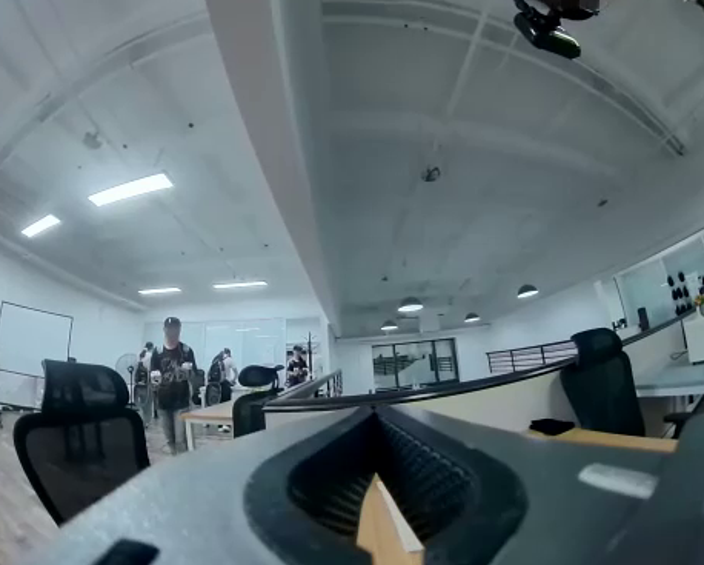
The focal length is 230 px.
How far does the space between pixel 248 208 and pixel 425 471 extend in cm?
413.0

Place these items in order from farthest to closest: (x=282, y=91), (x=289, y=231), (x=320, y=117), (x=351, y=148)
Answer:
(x=351, y=148)
(x=320, y=117)
(x=289, y=231)
(x=282, y=91)

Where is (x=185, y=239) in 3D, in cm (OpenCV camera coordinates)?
(-326.5, -86.2, 402.7)

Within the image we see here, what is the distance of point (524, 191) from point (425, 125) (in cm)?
222.4

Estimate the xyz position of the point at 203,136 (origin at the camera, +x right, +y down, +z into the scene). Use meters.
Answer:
(-1.766, -1.731, 2.269)

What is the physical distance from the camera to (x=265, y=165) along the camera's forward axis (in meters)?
1.129

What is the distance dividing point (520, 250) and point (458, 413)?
18.467 feet

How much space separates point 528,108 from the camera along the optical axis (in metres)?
1.907

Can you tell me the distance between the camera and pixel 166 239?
391.8 centimetres

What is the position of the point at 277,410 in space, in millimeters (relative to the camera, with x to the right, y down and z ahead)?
(-293, 489, 806)

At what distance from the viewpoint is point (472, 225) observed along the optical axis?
4.072m

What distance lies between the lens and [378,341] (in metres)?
6.320

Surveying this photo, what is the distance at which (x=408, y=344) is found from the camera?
6.347 meters

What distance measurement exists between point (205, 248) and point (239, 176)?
86.73 inches

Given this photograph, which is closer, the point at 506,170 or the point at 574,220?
the point at 506,170

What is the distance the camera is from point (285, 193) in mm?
1358

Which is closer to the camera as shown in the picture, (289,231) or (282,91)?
(282,91)

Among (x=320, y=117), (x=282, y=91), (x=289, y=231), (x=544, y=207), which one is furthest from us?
(x=544, y=207)

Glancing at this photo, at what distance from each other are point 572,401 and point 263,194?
13.151 feet

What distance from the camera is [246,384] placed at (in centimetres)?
123.9

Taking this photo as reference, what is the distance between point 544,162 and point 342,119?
2.948 m

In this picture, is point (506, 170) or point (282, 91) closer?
point (282, 91)

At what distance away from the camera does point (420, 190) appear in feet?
10.758
